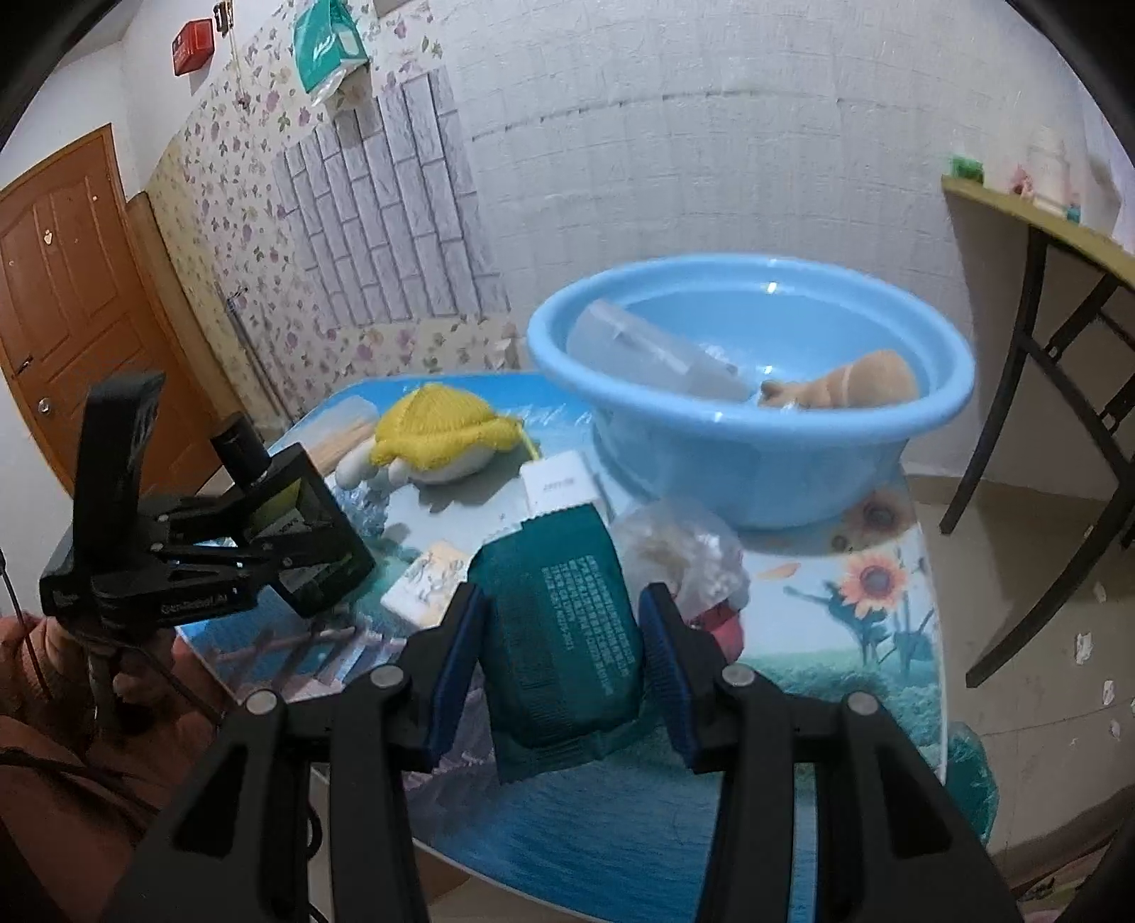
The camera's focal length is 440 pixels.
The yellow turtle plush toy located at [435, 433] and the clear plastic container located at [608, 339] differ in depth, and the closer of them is the clear plastic container.
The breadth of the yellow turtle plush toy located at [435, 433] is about 6.0 centimetres.
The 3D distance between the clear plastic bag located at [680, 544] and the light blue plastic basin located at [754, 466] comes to 4.3 centimetres.
